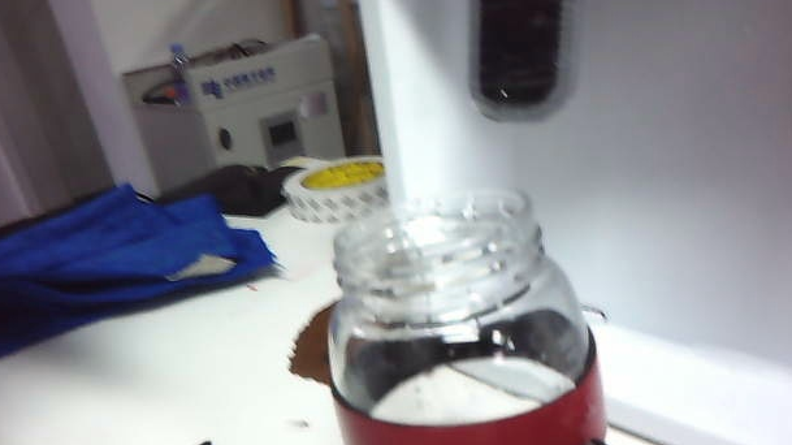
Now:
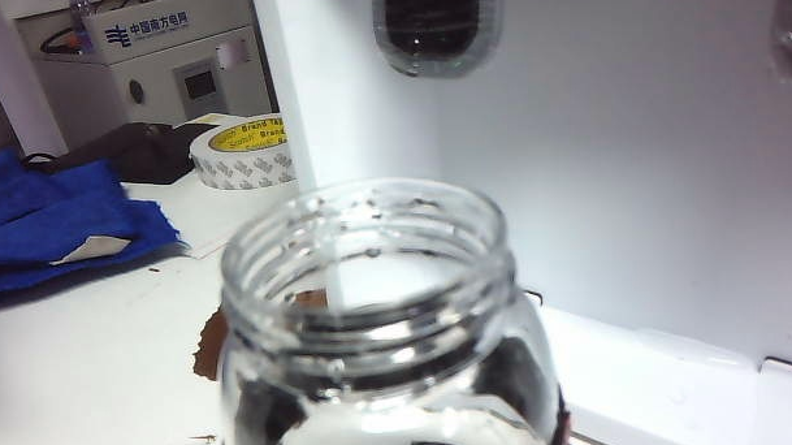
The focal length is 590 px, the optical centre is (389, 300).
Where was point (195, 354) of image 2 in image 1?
[291, 359]
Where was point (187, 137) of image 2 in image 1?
[280, 177]
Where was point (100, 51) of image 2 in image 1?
[195, 102]
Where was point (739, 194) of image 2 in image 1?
[781, 220]
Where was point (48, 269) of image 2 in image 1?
[164, 284]
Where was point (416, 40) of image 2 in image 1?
[503, 92]
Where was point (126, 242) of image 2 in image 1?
[231, 263]
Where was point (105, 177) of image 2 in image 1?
[211, 209]
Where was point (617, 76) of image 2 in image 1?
[673, 119]
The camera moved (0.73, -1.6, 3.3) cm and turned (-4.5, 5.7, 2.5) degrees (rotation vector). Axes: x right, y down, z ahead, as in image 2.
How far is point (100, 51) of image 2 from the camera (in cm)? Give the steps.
Same point in image 1: (195, 102)
Lens distortion: small
With the camera's turn undone = (195, 102) rotated by (4.5, -5.7, -2.5) degrees = (110, 50)
Parallax in x = 110 - 100 = 10 px
Pixels from centre = 110 - 389 = -279 px
Depth = (focal length × move right - pixels from centre × move ahead) / parallax = (590 × 0.73 - (-279) × 3.3) / 10 = (430.7 - (-920.7)) / 10 = 1351.4 / 10 = 135.1 cm
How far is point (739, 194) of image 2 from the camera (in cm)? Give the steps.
Same point in image 1: (781, 220)
Lens distortion: small
With the camera's turn undone = (781, 220) rotated by (4.5, -5.7, -2.5) degrees = (702, 163)
Parallax in x = 702 - 739 = -37 px
Pixels from centre = 702 - 389 = 313 px
Depth = (focal length × move right - pixels from centre × move ahead) / parallax = (590 × 0.73 - 313 × 3.3) / (-37) = (430.7 - 1032.9) / (-37) = -602.2 / (-37) = 16.3 cm
